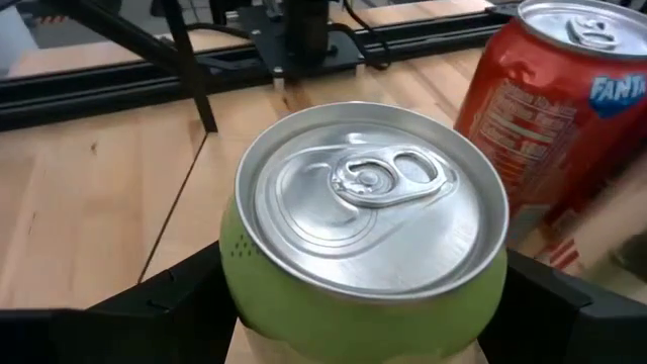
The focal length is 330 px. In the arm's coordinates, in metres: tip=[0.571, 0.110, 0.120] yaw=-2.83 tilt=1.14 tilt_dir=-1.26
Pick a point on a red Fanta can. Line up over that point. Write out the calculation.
Red Fanta can: at (556, 111)
Going straight down, the gripper lands at: (352, 239)
Error right in the image ≈ 0.080 m
Error up in the image ≈ 0.044 m
Image right, in the arm's axes = (cos(yaw), sin(yaw)) = (cos(-2.83), sin(-2.83)) = (-0.952, -0.307)
Image up, in the arm's axes = (-sin(yaw), cos(yaw)) = (0.307, -0.952)
Move = error right * image right + error up * image up = 0.080 * (-0.952, -0.307) + 0.044 * (0.307, -0.952) = (-0.063, -0.066) m
Goal = tip + move = (0.571, 0.110) + (-0.063, -0.066) = (0.508, 0.044) m
Distance to move = sqrt((-0.063)^2 + (-0.066)^2) = 0.091 m
Lined up already (within 0.02 m)? 0.091 >= 0.02, so no
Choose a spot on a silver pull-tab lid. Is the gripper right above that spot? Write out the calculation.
Silver pull-tab lid: at (369, 228)
Going straight down, the gripper lands at: (352, 239)
Error right in the image ≈ 0.000 m
Error up in the image ≈ -0.023 m (as if seen from straight overhead; perspective puts the point's pixel above the landing spot)
Image right, in the arm's axes = (cos(yaw), sin(yaw)) = (cos(-2.83), sin(-2.83)) = (-0.952, -0.307)
Image up, in the arm's axes = (-sin(yaw), cos(yaw)) = (0.307, -0.952)
Move = error right * image right + error up * image up = 0.000 * (-0.952, -0.307) + (-0.023) * (0.307, -0.952) = (-0.007, 0.022) m
Goal = tip + move = (0.571, 0.110) + (-0.007, 0.022) = (0.564, 0.132) m
Distance to move = sqrt((-0.007)^2 + 0.022^2) = 0.023 m
Lined up (within 0.02 m)? 0.023 >= 0.02, so no
